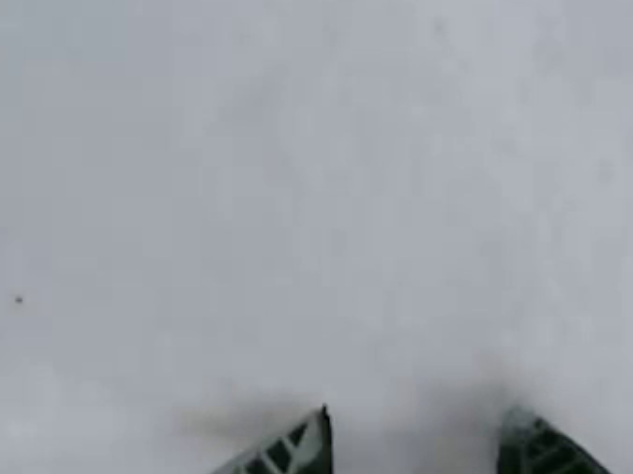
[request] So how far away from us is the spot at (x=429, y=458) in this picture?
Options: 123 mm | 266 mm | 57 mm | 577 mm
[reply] 123 mm
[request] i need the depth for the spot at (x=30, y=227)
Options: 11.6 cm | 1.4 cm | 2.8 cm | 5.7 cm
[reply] 11.6 cm
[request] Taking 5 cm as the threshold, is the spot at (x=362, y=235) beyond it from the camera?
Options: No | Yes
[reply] Yes
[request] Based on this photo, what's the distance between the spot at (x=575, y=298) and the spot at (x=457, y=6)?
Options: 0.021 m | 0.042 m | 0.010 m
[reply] 0.042 m
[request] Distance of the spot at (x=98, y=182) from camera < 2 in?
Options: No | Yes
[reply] No
